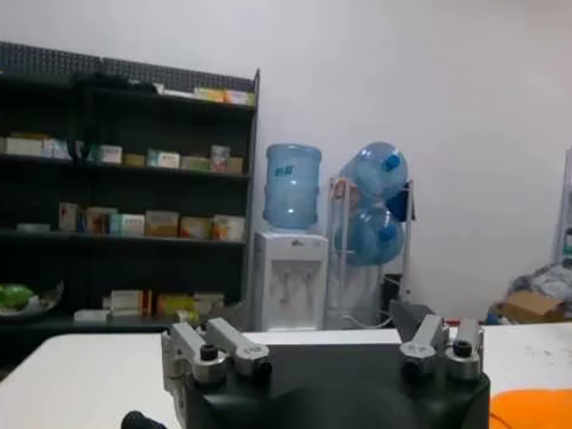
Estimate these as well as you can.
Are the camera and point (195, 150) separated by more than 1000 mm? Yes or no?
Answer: yes
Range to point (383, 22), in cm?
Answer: Estimated at 219.1 cm.
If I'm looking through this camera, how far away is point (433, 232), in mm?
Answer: Depth: 2327 mm.
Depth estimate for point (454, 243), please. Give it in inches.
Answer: Around 93.0 in.
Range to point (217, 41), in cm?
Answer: Depth: 201.0 cm.
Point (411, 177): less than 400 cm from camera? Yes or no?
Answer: yes
